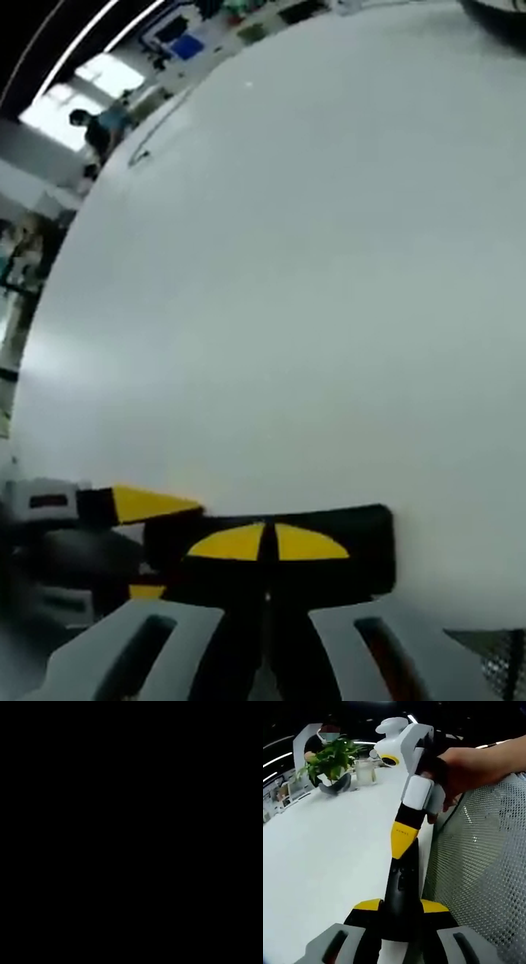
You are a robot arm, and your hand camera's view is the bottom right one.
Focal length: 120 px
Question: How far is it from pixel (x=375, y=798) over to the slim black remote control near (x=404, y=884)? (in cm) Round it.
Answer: 33 centimeters

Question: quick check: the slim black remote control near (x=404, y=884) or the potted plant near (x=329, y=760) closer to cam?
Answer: the slim black remote control

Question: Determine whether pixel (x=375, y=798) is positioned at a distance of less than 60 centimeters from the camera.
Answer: yes

